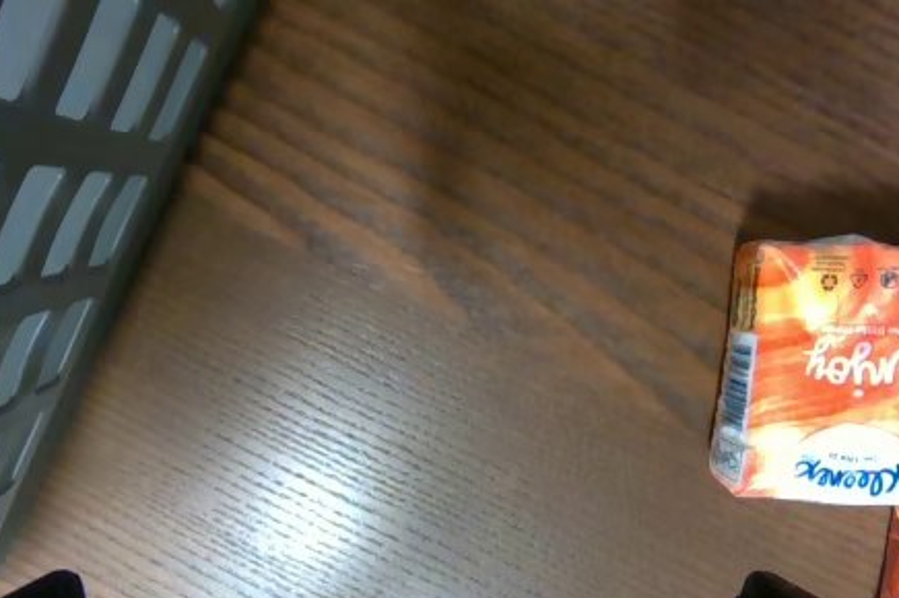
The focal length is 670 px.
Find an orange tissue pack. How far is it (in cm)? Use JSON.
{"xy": [844, 300], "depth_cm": 18.4}
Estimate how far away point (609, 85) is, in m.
0.204
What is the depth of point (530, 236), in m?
0.214
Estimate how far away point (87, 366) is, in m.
0.228
